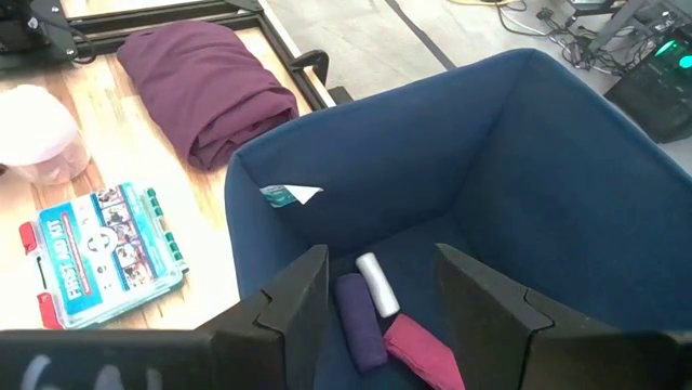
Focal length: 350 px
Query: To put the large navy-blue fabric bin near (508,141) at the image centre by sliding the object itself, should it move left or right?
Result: Left.
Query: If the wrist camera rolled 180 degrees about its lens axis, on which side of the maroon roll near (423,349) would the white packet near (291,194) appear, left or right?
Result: Right.
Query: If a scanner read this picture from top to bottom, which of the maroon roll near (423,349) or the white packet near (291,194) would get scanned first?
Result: The white packet.
